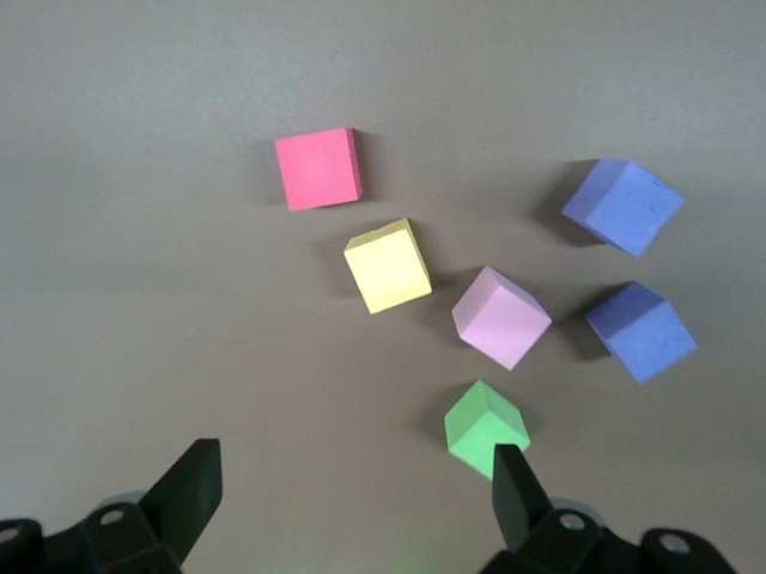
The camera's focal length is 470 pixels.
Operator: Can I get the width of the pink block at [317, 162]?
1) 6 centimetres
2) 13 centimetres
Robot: 1)
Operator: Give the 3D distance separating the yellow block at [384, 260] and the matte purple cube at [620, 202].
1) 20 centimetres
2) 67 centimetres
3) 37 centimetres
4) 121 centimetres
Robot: 1)
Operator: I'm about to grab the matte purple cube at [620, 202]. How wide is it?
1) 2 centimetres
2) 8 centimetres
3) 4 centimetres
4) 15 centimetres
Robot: 2)
